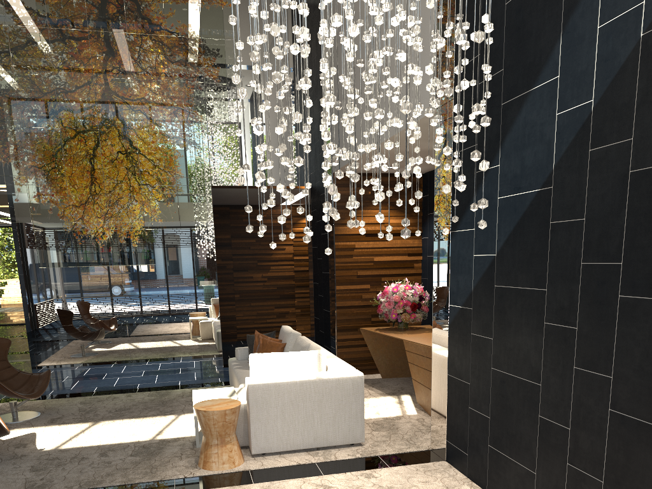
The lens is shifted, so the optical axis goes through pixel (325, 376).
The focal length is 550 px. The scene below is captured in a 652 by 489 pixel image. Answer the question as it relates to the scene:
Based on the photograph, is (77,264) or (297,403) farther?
(77,264)

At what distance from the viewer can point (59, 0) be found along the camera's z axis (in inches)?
259

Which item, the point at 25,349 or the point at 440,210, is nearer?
the point at 440,210

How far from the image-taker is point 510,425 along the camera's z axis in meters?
3.59

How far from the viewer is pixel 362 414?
194 inches

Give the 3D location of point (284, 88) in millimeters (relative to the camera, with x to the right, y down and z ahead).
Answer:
(-180, -1239, 2365)

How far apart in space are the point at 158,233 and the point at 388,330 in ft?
12.5

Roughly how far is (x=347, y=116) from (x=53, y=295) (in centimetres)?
653

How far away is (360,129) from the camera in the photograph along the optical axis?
6093mm

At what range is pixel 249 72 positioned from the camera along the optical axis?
8.09m

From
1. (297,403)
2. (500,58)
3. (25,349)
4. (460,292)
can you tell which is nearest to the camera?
(500,58)

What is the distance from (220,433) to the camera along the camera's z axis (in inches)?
177

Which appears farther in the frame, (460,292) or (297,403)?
(297,403)

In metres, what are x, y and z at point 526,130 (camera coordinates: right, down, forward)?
(1.17, -1.43, 3.19)

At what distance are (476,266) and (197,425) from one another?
2799 millimetres

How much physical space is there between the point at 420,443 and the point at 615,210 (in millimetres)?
2852

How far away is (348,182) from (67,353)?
15.9 ft

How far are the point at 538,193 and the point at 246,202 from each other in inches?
332

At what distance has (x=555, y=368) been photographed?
3103mm

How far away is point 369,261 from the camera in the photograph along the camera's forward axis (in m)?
7.69

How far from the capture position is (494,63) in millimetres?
3464

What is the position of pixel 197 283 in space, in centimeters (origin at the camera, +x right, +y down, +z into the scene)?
(-200, -145, 851)

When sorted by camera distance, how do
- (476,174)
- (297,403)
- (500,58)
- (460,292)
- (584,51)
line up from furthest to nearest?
(297,403) → (460,292) → (476,174) → (500,58) → (584,51)
